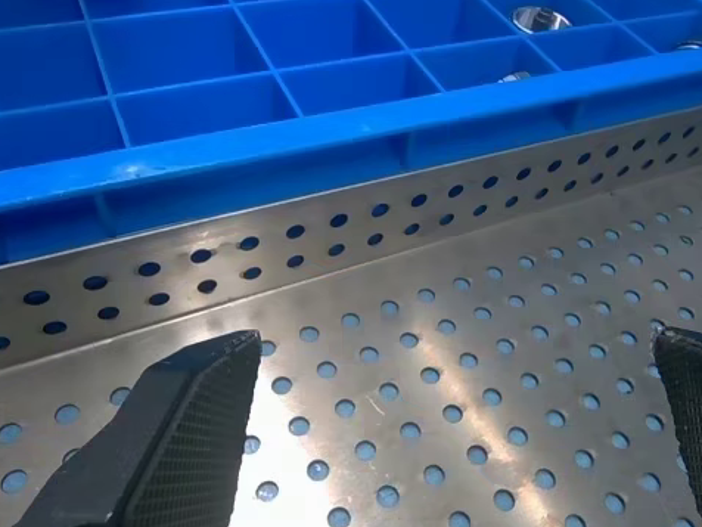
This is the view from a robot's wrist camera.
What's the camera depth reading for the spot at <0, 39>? 24.7 centimetres.
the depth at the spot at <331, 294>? 22.9 centimetres.
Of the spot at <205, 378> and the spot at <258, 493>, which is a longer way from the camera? The spot at <258, 493>.
